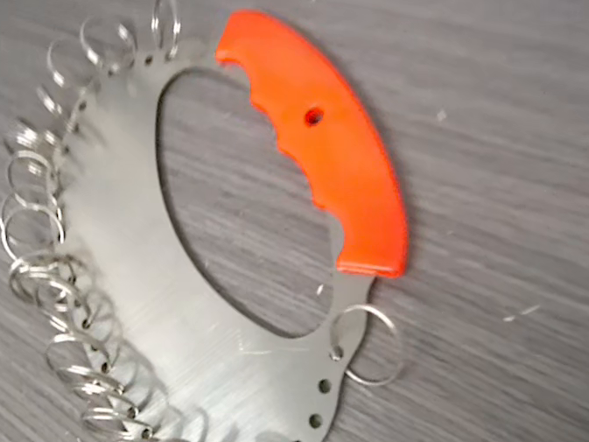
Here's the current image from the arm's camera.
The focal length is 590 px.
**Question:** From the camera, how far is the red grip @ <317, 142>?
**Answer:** 19.7 cm

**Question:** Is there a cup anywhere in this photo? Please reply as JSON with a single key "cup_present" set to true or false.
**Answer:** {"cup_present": false}

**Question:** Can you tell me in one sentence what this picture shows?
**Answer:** A curved metal plate with a bright orange finger-grooved handle and many small metal rings through holes along its edge lies on a grey wood-grain surface.

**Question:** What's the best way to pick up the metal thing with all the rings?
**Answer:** By its orange handle.

